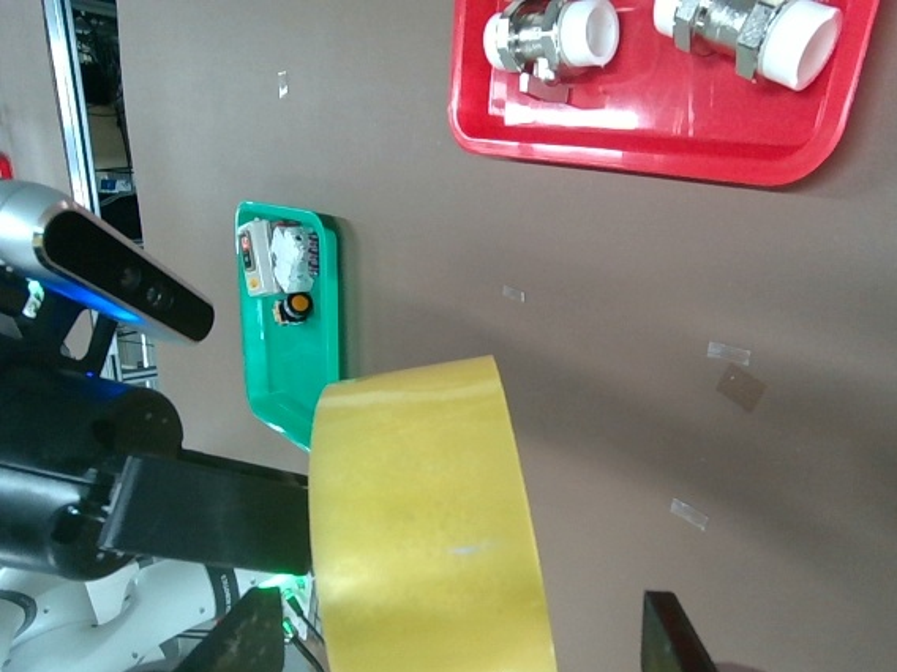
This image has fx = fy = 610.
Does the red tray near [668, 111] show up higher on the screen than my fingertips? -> Yes.
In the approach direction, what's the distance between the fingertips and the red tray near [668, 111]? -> About 0.28 m along the axis.
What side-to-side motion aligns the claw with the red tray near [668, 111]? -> Something like 0.12 m right.
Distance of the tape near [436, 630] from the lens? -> It's roughly 0.14 m from the lens.
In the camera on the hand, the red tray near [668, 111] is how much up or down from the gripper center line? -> 0.22 m up.
